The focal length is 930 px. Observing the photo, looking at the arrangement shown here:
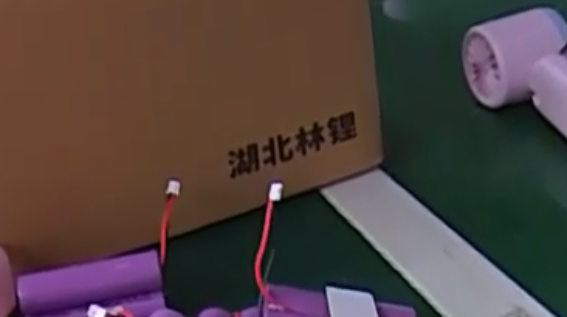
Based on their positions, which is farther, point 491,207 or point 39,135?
point 491,207

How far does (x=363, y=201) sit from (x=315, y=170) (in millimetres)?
33

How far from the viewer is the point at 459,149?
678mm

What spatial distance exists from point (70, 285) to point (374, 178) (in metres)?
0.203

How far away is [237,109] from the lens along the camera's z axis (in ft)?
1.866

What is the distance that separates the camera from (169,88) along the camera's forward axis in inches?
20.76

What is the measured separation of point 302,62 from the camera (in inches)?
21.64

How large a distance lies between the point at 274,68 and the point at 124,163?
112 mm

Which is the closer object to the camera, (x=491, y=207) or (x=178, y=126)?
(x=178, y=126)

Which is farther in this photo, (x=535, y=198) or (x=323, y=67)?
(x=535, y=198)

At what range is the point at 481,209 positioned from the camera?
0.670 m

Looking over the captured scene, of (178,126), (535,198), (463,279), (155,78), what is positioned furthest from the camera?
(535,198)

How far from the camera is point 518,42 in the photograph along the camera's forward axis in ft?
1.975

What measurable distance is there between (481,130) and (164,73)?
247 millimetres

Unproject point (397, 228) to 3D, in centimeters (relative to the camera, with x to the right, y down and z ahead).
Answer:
(6.0, 3.7, 50.2)

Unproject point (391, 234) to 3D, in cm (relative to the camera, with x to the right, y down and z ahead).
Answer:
(5.7, 4.0, 50.0)

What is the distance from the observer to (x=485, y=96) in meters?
0.628

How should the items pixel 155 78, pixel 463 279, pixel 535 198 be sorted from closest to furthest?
pixel 463 279 < pixel 155 78 < pixel 535 198

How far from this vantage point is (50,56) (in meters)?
0.462

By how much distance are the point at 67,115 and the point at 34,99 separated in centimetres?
3.0

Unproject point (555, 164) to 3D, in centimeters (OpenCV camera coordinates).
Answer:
(17.6, 0.4, 61.7)

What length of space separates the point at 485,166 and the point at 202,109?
0.223 meters

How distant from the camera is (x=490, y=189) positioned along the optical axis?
663 millimetres
